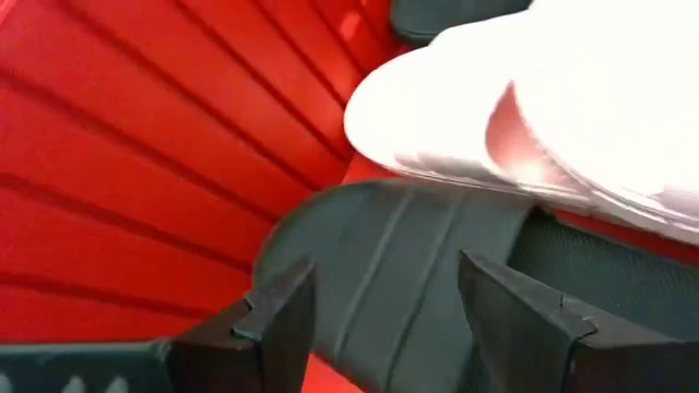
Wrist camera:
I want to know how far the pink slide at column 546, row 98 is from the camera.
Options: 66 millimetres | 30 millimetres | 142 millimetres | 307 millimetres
142 millimetres
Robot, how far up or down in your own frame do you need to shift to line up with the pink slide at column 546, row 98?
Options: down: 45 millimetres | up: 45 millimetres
up: 45 millimetres
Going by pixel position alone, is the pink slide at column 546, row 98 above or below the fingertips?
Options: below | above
above
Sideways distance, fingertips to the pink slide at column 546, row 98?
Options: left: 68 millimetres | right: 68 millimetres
right: 68 millimetres
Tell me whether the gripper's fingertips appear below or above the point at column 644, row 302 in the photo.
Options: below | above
above
